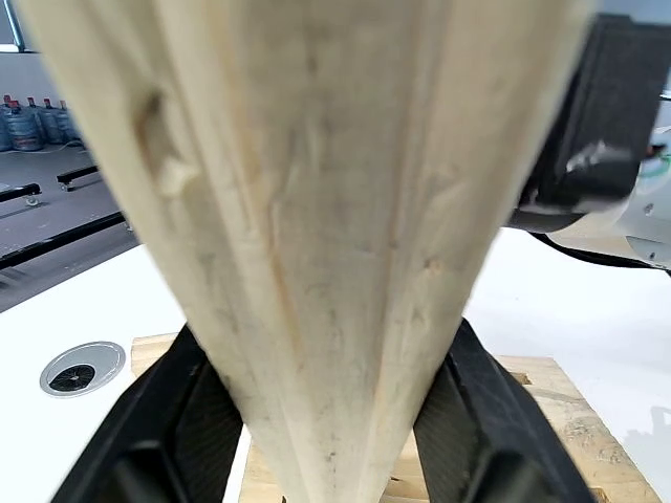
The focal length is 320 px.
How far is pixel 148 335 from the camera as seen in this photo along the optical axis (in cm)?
28.2

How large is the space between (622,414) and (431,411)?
29.8 cm

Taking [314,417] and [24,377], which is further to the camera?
[24,377]

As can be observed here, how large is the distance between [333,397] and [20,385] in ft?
0.959

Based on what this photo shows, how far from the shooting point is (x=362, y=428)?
6.9cm

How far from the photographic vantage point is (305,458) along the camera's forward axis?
0.252ft

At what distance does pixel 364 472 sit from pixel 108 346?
10.70 inches

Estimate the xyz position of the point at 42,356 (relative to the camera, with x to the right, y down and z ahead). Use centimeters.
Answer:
(-23.5, 6.6, 25.4)

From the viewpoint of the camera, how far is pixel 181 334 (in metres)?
0.064

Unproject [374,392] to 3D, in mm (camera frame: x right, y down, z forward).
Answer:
(8, 23, 63)

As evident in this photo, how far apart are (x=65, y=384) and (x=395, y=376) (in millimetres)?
282

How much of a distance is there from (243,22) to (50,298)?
38.5 centimetres

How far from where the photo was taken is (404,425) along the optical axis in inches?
2.82

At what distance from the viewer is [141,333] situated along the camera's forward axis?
0.284m

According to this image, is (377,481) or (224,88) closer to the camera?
(224,88)

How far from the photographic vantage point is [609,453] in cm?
18.5

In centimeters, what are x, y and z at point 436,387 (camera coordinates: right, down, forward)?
(2.0, 2.2, 6.3)

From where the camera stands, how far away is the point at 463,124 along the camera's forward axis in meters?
0.044

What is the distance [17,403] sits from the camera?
220mm

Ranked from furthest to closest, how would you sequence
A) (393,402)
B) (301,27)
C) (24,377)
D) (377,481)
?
1. (24,377)
2. (377,481)
3. (393,402)
4. (301,27)

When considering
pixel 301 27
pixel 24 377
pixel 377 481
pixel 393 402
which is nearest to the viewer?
pixel 301 27

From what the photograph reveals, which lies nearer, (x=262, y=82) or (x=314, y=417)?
(x=262, y=82)
